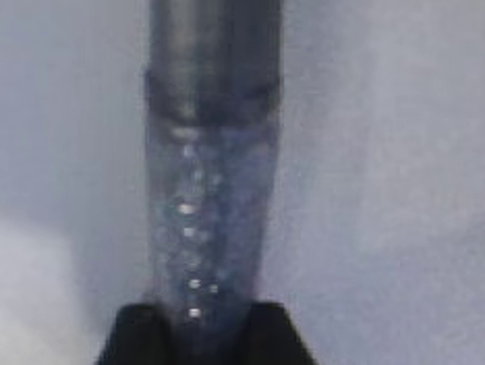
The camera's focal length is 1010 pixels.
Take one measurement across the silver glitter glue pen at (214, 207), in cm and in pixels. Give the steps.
Actual size ≈ 1.2 cm
Edges: (149, 205), (265, 209)
Apparent size = √((265 - 149)² + (209 - 205)²) = 116 px
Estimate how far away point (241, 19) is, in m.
0.092
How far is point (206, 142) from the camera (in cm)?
9.6
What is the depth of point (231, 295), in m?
0.104
